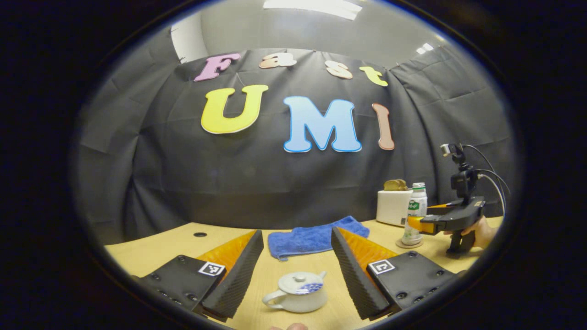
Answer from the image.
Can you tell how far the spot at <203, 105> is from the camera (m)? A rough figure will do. around 0.58 metres
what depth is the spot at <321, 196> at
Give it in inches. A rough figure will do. around 24 inches
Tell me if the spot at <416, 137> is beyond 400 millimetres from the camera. yes
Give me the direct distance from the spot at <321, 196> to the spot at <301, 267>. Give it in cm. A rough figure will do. around 37 centimetres
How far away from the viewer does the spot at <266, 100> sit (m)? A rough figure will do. around 0.64 metres
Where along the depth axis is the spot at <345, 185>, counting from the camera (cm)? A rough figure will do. around 63 centimetres
